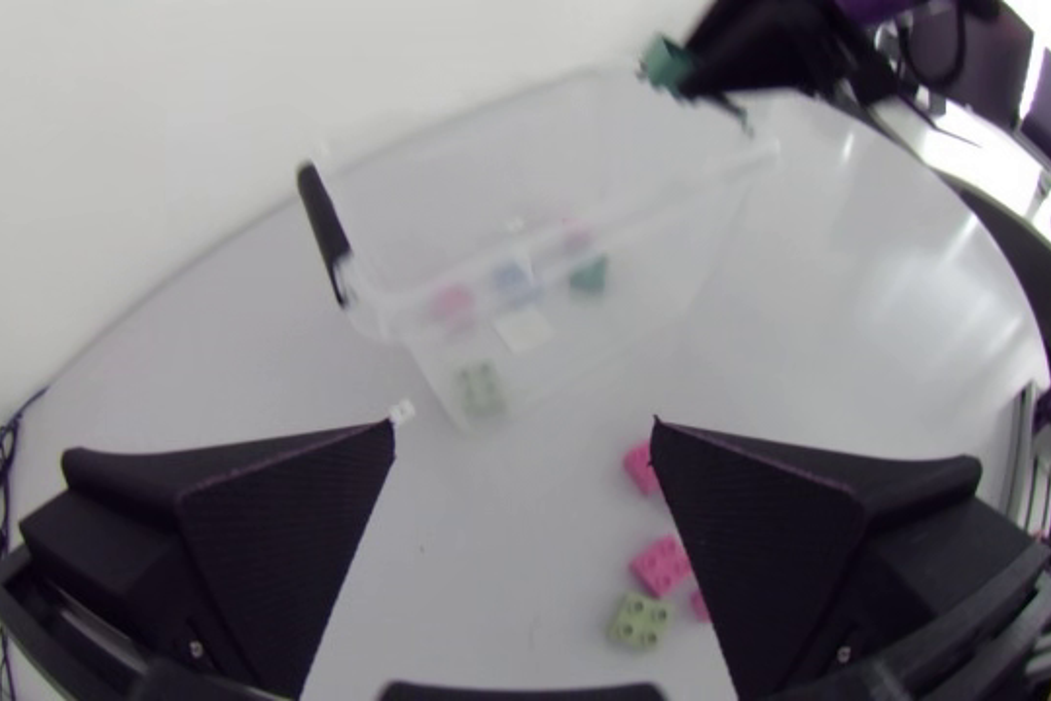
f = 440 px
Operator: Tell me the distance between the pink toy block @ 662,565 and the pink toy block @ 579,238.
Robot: 20.2 centimeters
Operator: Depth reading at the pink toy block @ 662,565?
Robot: 23.2 centimeters
